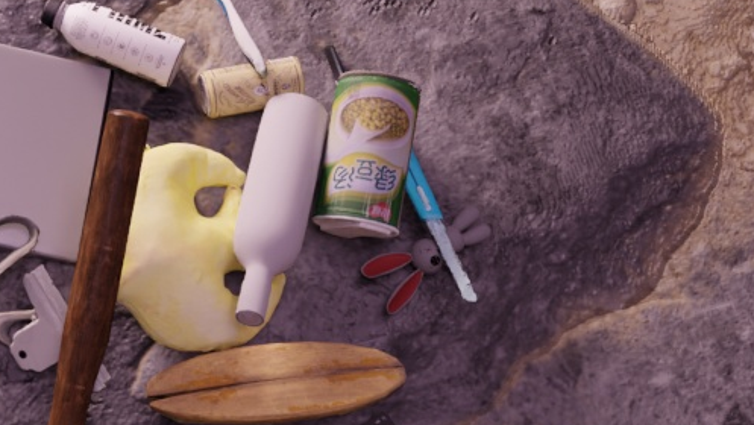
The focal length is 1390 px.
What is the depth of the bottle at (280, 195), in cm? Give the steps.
Edge pixels: (298, 92), (249, 326)
Physical size ≈ 18.0 cm
Size in pixels = √((298 - 249)² + (326 - 92)²) = 239 px
Distance from the camera = focal length × physical size / size in pixels = 1390 × 18.0 / 239 = 104.7 cm
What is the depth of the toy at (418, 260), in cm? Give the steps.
Edge pixels: (365, 280), (478, 208)
Physical size ≈ 10.5 cm
Size in pixels = √((478 - 365)² + (280 - 208)²) = 134 px
Distance from the camera = focal length × physical size / size in pixels = 1390 × 10.5 / 134 = 108.9 cm
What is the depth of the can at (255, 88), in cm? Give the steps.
Edge pixels: (195, 96), (304, 79)
Physical size ≈ 8.8 cm
Size in pixels = √((304 - 195)² + (96 - 79)²) = 110 px
Distance from the camera = focal length × physical size / size in pixels = 1390 × 8.8 / 110 = 111.2 cm
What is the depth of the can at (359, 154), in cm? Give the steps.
Edge pixels: (377, 72), (350, 238)
Physical size ≈ 13.0 cm
Size in pixels = √((377 - 350)² + (238 - 72)²) = 168 px
Distance from the camera = focal length × physical size / size in pixels = 1390 × 13.0 / 168 = 107.6 cm
